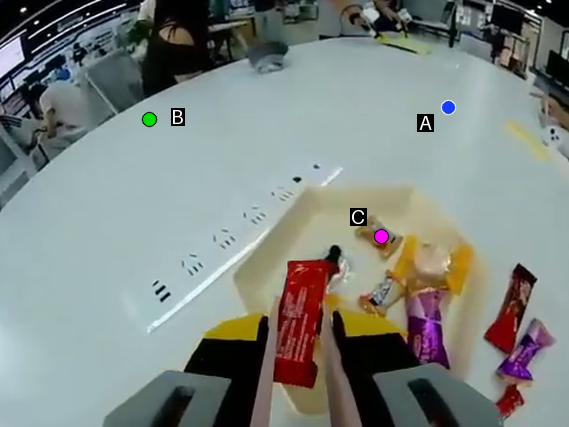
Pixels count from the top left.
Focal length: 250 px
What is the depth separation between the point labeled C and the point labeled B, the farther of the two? 25.9 centimetres.
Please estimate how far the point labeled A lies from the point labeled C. 42.4 centimetres.
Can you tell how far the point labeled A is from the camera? 42.1 centimetres.
